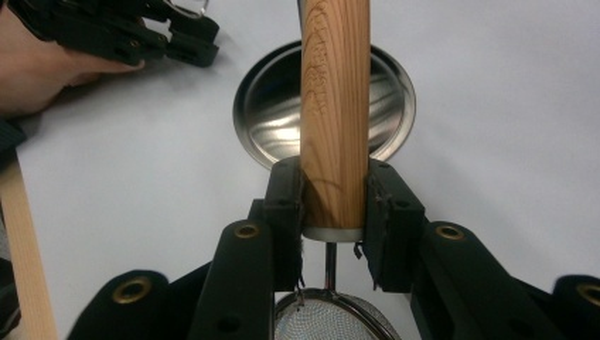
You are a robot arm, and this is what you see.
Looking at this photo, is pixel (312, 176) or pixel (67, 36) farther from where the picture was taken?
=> pixel (67, 36)
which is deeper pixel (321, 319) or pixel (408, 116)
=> pixel (408, 116)
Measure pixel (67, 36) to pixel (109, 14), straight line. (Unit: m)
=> 0.034
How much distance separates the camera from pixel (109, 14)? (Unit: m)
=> 0.232
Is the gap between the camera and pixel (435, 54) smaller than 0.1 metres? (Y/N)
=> N
